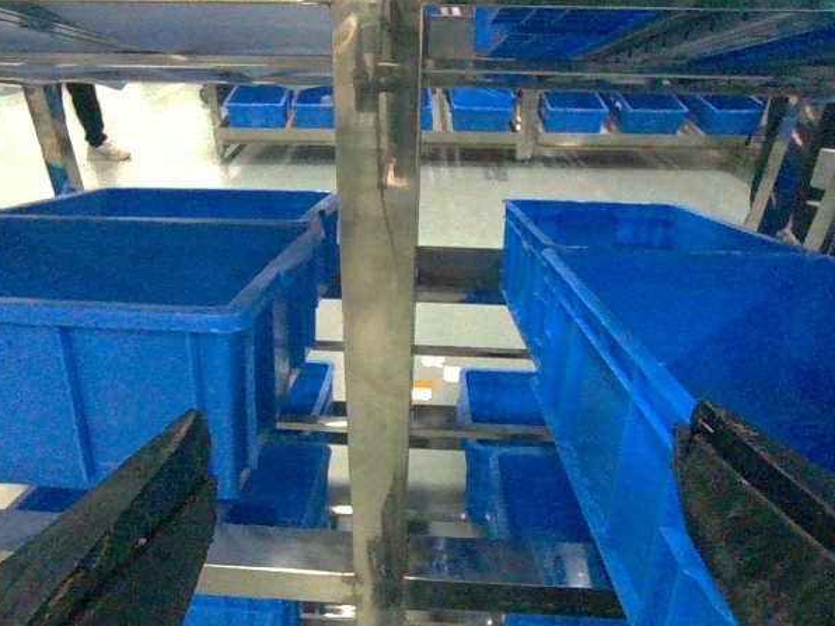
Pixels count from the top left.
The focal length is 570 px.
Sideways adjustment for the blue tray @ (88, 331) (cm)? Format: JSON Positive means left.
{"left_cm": 23.9}
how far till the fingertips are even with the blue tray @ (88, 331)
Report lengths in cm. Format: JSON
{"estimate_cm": 27.9}
